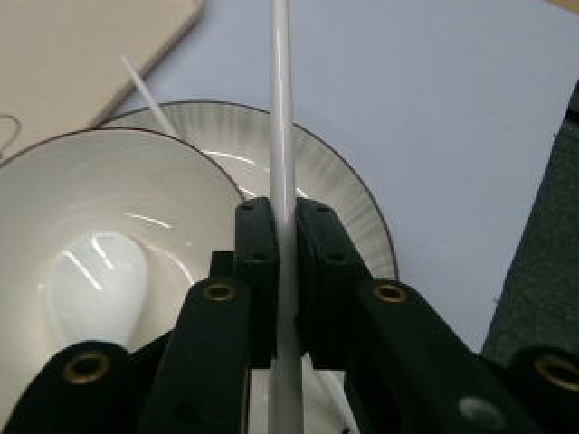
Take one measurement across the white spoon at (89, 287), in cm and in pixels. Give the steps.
True size ≈ 4.6 cm
Endpoints: (47, 285), (145, 291)
Size in the image = √((145 − 47)² + (291 − 285)²) = 98 px
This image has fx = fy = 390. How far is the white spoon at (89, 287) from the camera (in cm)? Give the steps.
Distance = focal length × true size ÷ size in the image = 390 × 4.6 ÷ 98 = 18.3 cm
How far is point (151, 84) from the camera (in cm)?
25.4
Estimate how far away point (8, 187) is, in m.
0.148
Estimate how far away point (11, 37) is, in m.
0.266
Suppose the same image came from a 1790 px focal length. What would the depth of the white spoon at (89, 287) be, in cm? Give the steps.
Distance = focal length × true size ÷ size in the image = 1790 × 4.6 ÷ 98 = 84.0 cm
